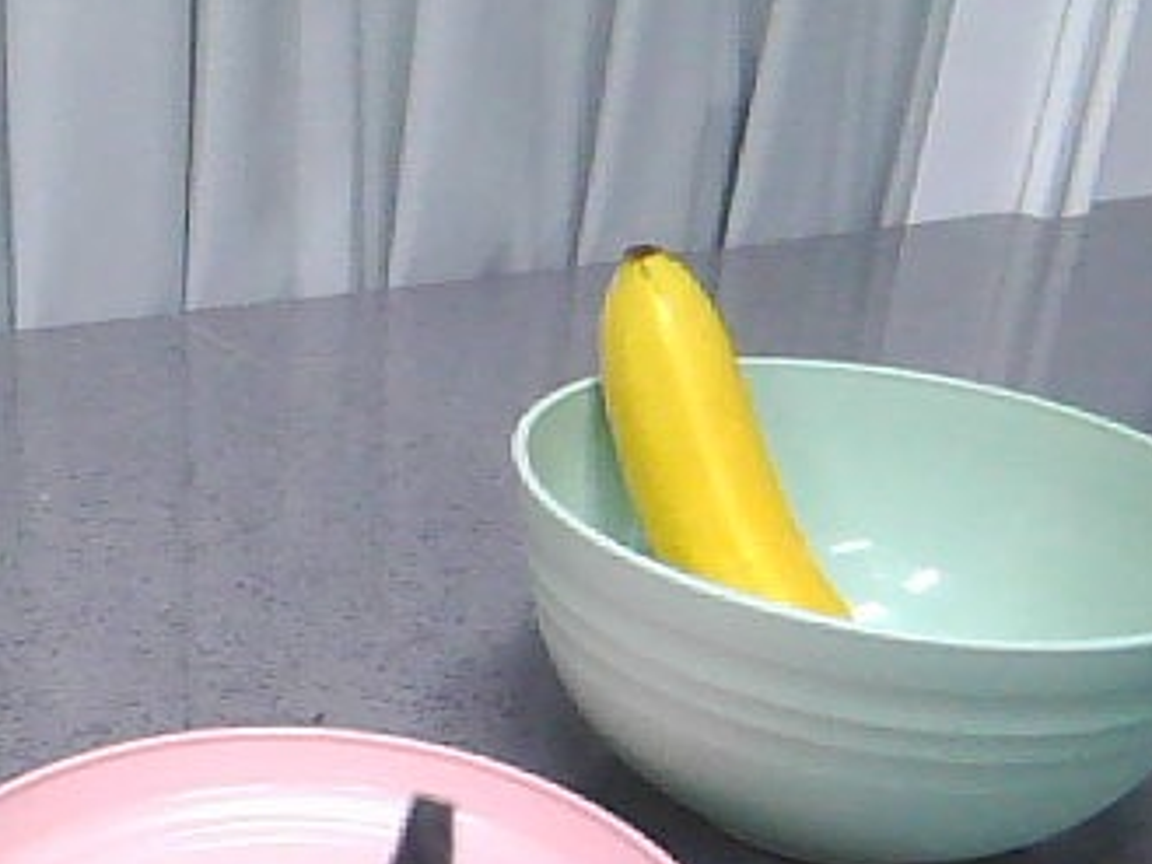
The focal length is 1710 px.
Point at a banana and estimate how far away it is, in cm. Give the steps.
Location: (681, 414)
Endpoints: (627, 481), (759, 424)
Apparent size = √((759 − 627)² + (481 − 424)²) = 144 px
Physical size ≈ 4.0 cm
Distance from the camera = focal length × physical size / apparent size = 1710 × 4.0 / 144 = 47.5 cm
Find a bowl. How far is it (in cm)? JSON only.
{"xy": [1055, 575], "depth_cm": 50.7}
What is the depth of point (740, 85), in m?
1.048
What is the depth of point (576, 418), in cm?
50.8
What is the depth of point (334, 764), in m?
0.448
